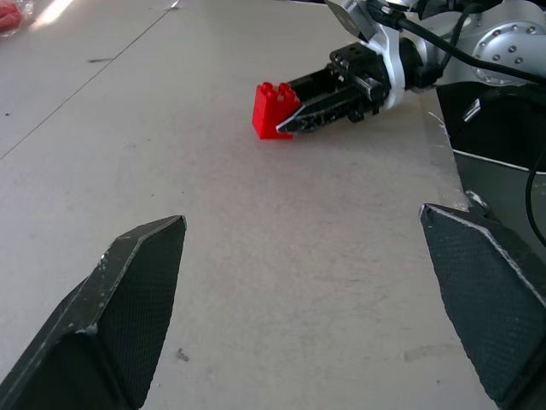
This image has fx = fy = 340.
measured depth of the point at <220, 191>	267 millimeters
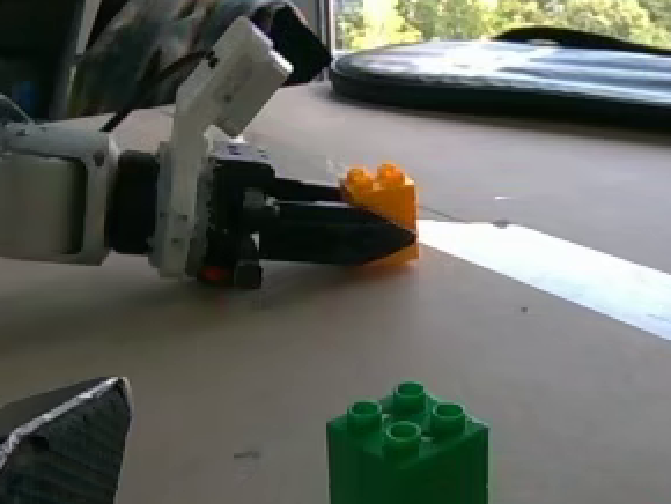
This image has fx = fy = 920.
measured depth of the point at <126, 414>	101 millimeters
